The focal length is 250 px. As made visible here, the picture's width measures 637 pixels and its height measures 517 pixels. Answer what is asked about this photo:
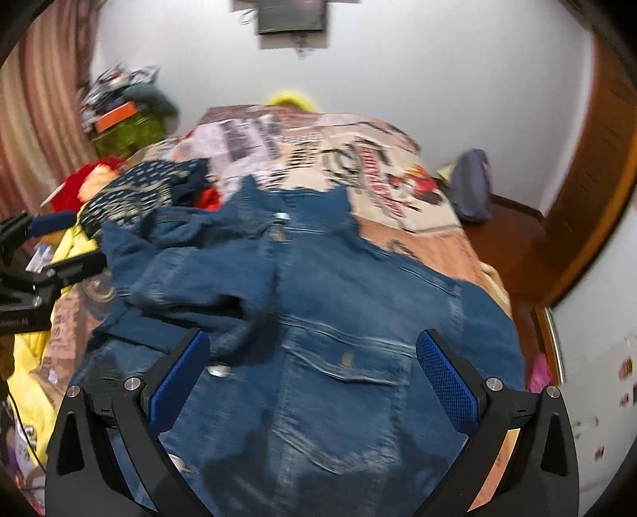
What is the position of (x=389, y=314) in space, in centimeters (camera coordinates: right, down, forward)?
(9.3, 6.1, 27.5)

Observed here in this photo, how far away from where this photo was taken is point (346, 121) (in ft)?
2.240

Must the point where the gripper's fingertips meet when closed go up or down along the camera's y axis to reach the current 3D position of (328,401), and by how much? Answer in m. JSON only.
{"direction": "down", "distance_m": 0.089}

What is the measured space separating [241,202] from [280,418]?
0.294m

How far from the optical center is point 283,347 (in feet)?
0.769

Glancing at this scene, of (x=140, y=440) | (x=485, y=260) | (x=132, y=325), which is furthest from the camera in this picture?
(x=485, y=260)

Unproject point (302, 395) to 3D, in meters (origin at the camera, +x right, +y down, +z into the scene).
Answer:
(-0.007, 0.119, 0.197)

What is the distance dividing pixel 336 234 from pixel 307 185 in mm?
142

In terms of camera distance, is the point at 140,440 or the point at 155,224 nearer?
the point at 140,440

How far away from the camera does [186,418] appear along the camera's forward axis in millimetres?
148

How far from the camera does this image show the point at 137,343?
21.1 cm

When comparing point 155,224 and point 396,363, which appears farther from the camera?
point 155,224

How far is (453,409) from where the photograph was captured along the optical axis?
2.63 inches

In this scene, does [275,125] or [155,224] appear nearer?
[155,224]

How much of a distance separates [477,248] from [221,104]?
1.817m

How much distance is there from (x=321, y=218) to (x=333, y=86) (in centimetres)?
127.3

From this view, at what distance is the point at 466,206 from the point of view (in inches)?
46.90

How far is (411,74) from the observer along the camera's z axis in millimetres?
1008

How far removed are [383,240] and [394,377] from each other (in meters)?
0.227

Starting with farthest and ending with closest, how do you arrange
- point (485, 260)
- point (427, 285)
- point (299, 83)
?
1. point (299, 83)
2. point (485, 260)
3. point (427, 285)

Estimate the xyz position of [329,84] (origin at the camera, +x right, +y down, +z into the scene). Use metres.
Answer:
(0.109, -1.053, 1.168)

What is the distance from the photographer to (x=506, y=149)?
1.136 metres

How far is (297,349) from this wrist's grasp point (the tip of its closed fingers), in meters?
0.119

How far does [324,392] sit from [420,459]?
4.42 inches

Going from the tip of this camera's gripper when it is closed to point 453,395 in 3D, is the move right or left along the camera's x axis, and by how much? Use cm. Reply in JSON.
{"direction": "right", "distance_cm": 5.2}

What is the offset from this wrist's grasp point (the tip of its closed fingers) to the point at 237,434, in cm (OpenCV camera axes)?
(-5.8, 9.7, 2.0)

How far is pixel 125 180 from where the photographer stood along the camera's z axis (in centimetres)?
36.4
